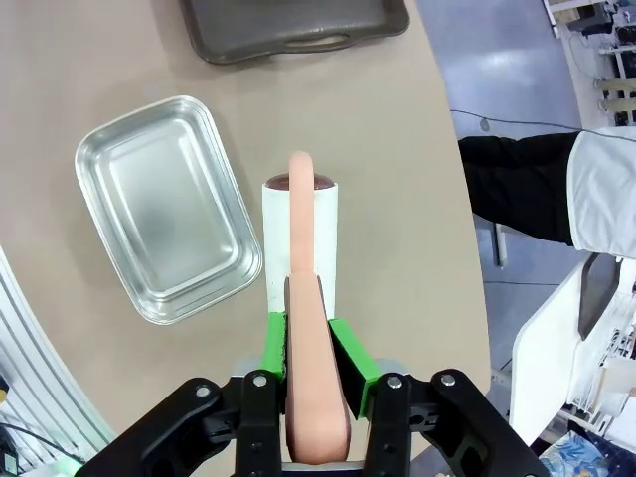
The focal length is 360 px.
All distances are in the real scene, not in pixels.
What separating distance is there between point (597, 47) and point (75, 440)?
4.173 meters

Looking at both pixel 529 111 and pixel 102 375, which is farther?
pixel 529 111

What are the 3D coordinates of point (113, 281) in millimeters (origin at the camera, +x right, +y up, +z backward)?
(-207, -35, -321)

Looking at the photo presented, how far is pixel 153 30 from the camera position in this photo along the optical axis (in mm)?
296

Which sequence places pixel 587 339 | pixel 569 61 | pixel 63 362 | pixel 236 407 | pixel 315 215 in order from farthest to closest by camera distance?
pixel 569 61
pixel 587 339
pixel 63 362
pixel 315 215
pixel 236 407

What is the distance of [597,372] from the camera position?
0.923 meters

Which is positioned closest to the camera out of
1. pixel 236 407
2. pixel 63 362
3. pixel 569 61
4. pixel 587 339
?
pixel 236 407

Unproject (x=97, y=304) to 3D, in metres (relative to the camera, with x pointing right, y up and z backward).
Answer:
(-0.226, -0.059, -0.316)

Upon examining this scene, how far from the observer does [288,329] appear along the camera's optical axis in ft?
0.447

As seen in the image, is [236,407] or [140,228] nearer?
[236,407]

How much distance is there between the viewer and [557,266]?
7.299ft

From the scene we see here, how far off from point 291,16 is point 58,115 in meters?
0.275

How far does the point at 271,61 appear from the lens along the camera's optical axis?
359mm

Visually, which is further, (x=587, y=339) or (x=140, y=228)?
(x=587, y=339)

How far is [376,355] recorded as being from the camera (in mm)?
491

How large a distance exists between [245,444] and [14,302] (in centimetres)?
51.6

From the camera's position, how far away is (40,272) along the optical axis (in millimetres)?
282

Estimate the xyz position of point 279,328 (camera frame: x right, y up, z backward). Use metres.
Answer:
(-0.016, -0.032, -0.139)

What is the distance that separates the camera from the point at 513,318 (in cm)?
201.7

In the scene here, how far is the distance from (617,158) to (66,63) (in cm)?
105.7

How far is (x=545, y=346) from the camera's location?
77.8 cm

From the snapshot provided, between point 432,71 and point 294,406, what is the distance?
0.503 m

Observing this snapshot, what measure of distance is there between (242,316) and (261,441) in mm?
321
